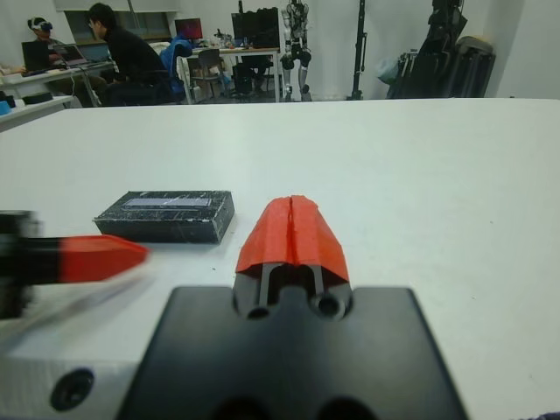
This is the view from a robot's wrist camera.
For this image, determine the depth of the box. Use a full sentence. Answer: The box lies at roughly 0.230 m from the camera.
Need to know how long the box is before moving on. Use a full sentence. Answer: End to end, the box spans about 0.119 m.
